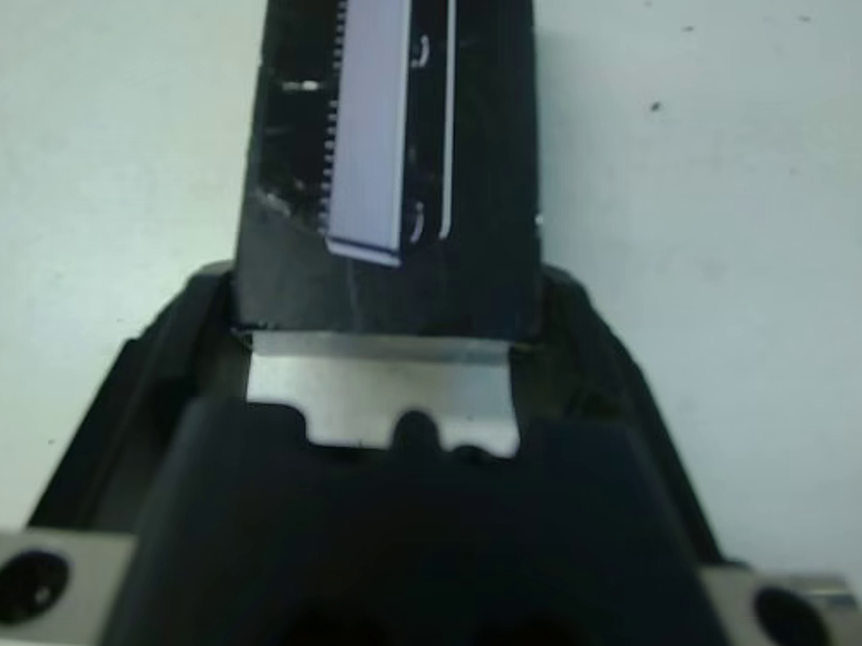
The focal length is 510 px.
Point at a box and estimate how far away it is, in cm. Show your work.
Position in the image: (333, 244)
Endpoints: (253, 122), (534, 122)
Size in pixels = 534 - 253 = 281 px
Actual size: about 5.3 cm
Distance from the camera = focal length * actual size / size in pixels = 510 * 5.3 / 281 = 9.6 cm
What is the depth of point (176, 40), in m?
0.161
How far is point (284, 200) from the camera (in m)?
0.093
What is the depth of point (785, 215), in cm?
15.0
